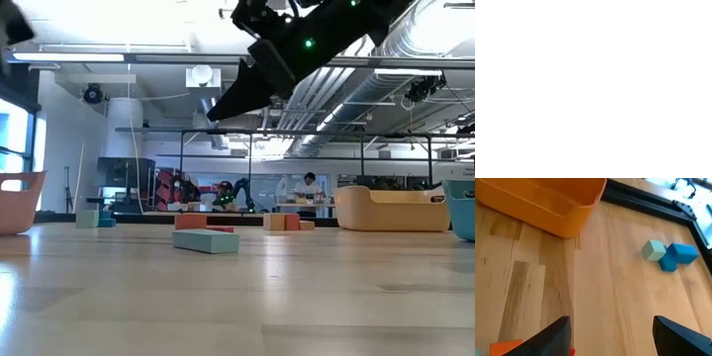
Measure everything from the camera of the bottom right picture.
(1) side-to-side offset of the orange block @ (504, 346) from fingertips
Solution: Estimate: 3.9 inches left.
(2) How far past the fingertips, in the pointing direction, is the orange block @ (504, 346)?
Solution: Still 2.6 inches.
